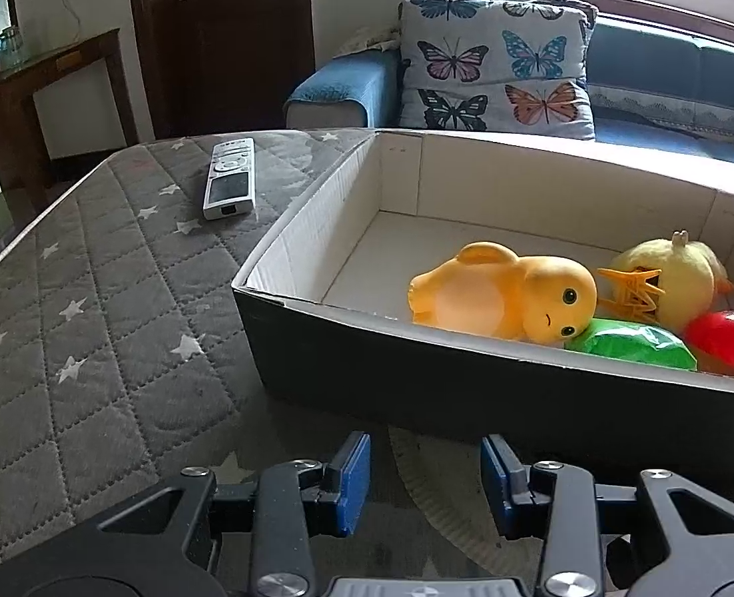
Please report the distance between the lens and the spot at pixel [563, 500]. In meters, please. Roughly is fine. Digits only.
0.08
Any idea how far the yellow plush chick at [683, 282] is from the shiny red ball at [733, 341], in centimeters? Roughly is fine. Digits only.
4
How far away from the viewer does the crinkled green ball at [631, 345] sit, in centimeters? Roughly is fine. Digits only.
20
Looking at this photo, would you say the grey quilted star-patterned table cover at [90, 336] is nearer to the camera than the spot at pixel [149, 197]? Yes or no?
Yes.
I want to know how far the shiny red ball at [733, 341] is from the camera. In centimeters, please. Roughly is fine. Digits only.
20
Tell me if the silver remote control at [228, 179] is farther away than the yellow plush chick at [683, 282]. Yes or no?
Yes.
